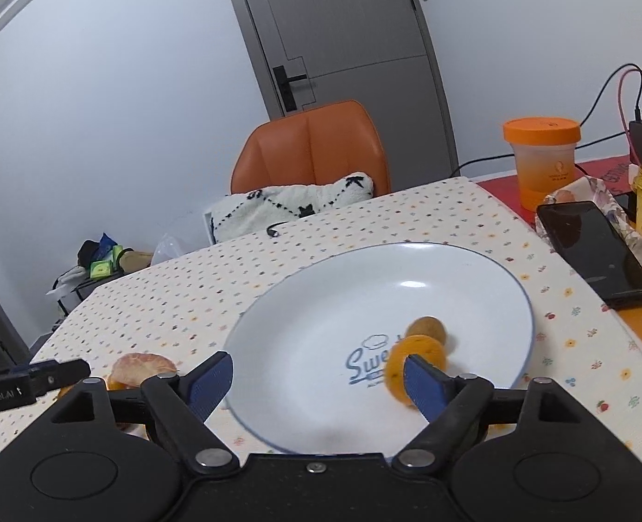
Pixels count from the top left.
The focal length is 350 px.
Pick the farther one: the surface at (292, 352) or the surface at (270, 32). Answer: Between the surface at (292, 352) and the surface at (270, 32), the greater distance from the camera belongs to the surface at (270, 32).
Pick the farther one: the surface at (95, 112) or the surface at (554, 298). Answer: Between the surface at (95, 112) and the surface at (554, 298), the greater distance from the camera belongs to the surface at (95, 112).
Pick the farther one: the surface at (521, 83) or the surface at (128, 206). Answer: Between the surface at (521, 83) and the surface at (128, 206), the greater distance from the camera belongs to the surface at (128, 206).
Let me check the distance from the surface at (95, 112) to the surface at (554, 298). Answer: The surface at (95, 112) and the surface at (554, 298) are 210.5 centimeters apart.
I need to know: is the surface at (481, 258) over 15 centimeters from the camera? (Y/N) Answer: Y
Checking: how far is the surface at (292, 352) from the surface at (270, 32)? Answer: The distance from the surface at (292, 352) to the surface at (270, 32) is 166.3 centimeters.
Estimate the true distance between the surface at (481, 258) and the surface at (128, 206). Answer: Measured point to point, the surface at (481, 258) and the surface at (128, 206) are 197.0 centimeters apart.
